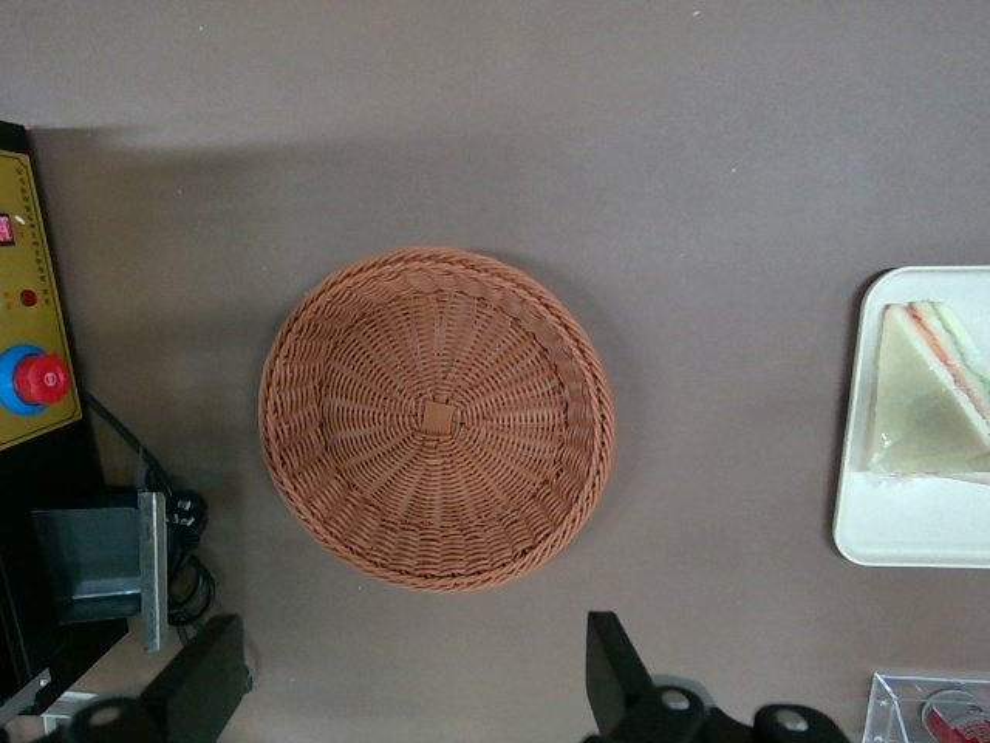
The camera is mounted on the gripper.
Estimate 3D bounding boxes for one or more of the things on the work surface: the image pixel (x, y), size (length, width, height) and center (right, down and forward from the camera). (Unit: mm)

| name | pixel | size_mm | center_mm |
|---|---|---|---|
| round wicker basket | [436, 420] | [284, 281, 58] | [-48, 44, 512] |

